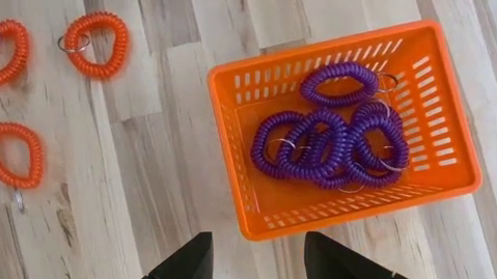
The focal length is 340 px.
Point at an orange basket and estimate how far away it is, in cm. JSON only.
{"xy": [444, 156], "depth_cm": 22.7}
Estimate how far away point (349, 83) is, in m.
0.257
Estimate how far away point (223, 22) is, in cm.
27.6
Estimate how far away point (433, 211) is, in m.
0.264
